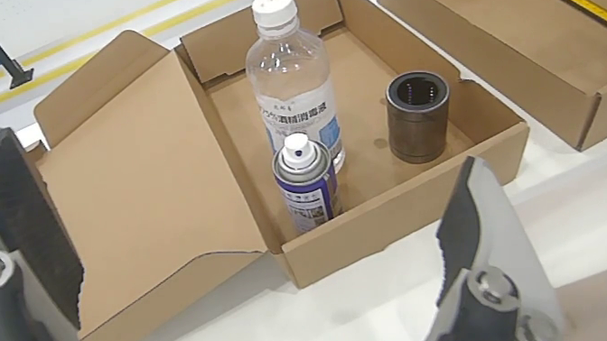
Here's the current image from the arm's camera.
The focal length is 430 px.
### If you had to point to where the dark cylindrical bearing is, would you point right or left of centre?
Right

### If you stood where the camera is, facing the same way, which way, left or right, would you turn your head to look straight at the dark cylindrical bearing?
Right

